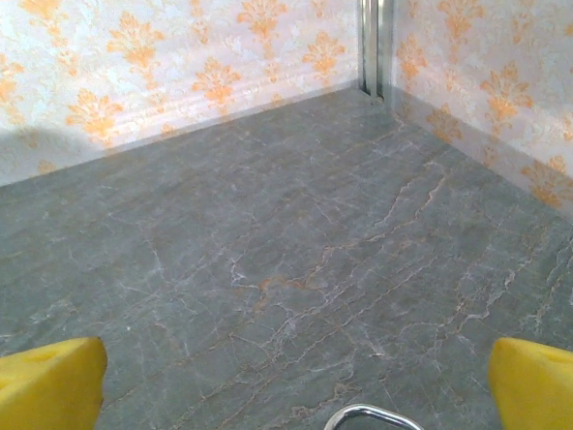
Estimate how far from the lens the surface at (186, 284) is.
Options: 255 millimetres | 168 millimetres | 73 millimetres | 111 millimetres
255 millimetres
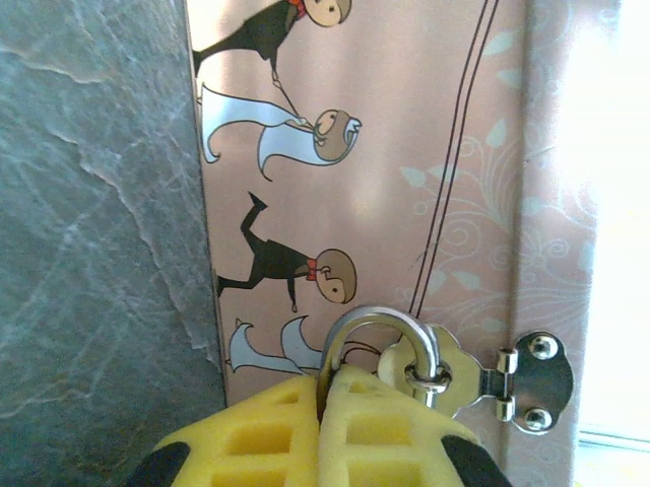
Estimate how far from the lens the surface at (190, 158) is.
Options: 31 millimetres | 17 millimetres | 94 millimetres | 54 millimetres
94 millimetres
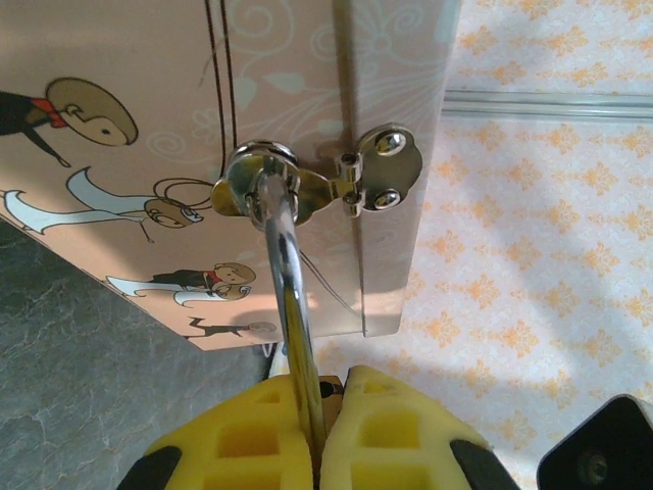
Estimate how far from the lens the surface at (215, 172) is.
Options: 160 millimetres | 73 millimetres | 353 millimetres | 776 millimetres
73 millimetres
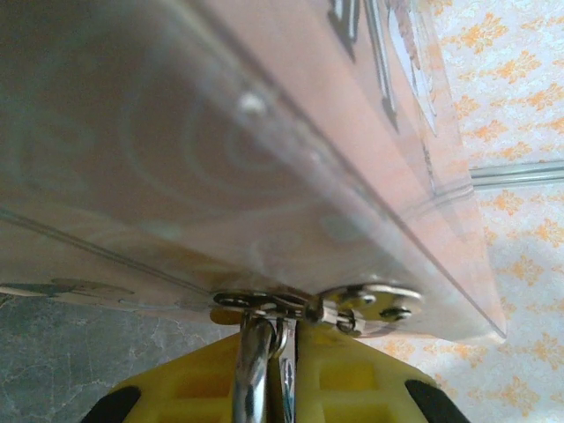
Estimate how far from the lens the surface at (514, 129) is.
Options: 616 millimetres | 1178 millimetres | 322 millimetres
616 millimetres
